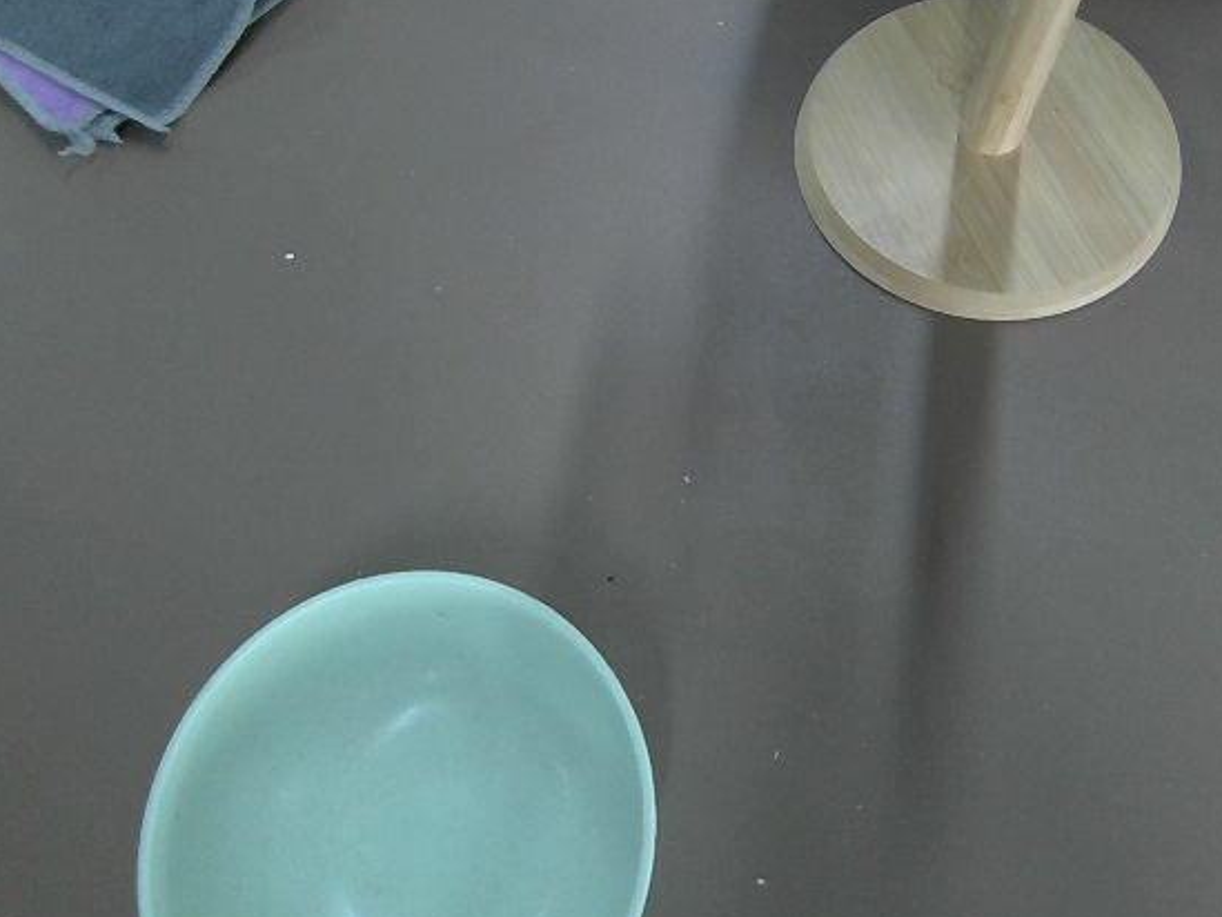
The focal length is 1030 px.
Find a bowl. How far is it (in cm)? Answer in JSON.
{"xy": [410, 768], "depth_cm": 32.1}
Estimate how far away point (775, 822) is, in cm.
31.9
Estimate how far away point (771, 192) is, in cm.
41.0
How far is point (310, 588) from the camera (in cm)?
35.1
